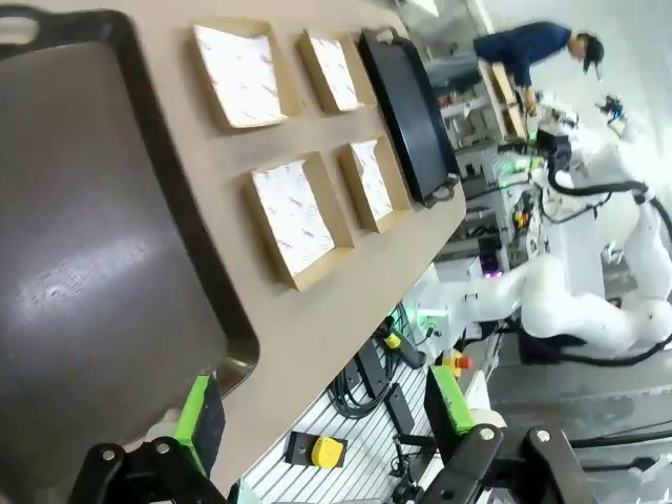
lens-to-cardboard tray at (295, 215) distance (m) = 0.474
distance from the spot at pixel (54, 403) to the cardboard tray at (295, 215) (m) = 0.346
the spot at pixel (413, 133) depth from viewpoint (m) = 0.784
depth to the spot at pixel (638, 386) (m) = 2.851
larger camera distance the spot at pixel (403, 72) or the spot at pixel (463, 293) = spot at pixel (463, 293)
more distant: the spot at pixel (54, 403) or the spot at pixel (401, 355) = spot at pixel (401, 355)
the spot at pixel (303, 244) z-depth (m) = 0.478
